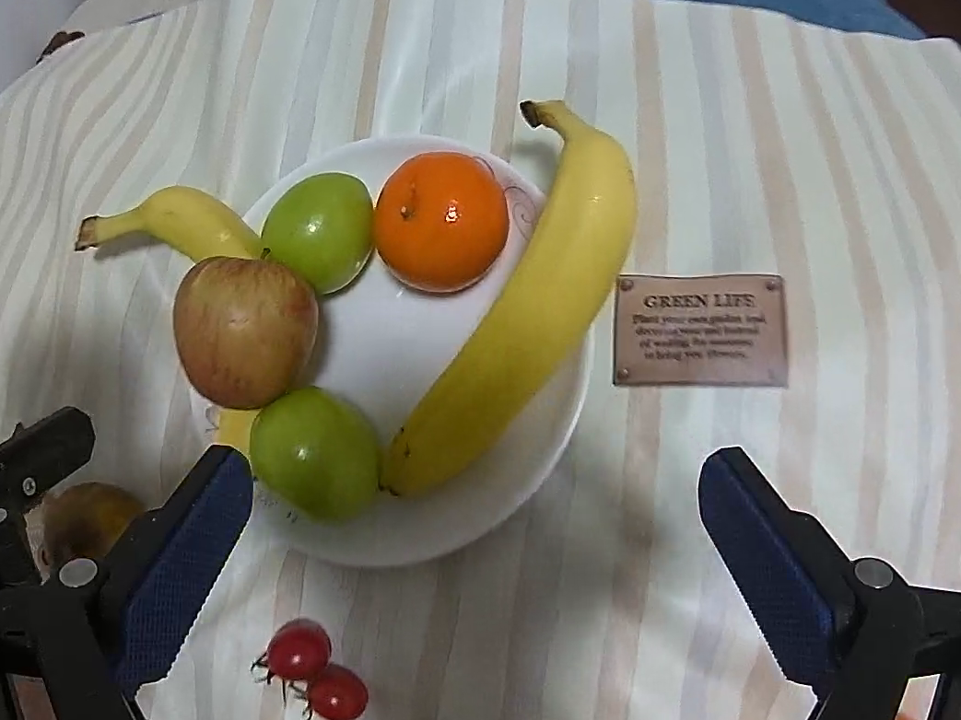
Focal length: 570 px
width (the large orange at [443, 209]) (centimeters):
6
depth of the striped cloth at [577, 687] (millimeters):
179
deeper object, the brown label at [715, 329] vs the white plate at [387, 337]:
white plate
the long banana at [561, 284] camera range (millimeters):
206
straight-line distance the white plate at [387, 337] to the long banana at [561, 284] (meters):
0.10
